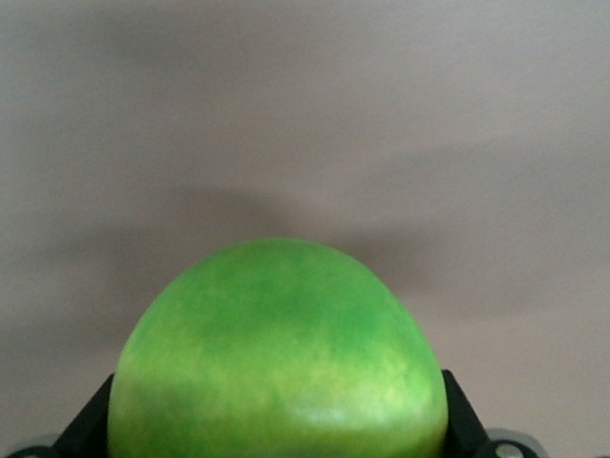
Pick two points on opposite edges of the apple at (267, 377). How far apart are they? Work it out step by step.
Real span ≈ 7.5 cm
Edges: (116, 377), (442, 377)
Span in the image = 442 − 116 = 326 px
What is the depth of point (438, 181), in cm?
20.6
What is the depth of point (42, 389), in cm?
24.4
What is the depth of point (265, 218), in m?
0.21
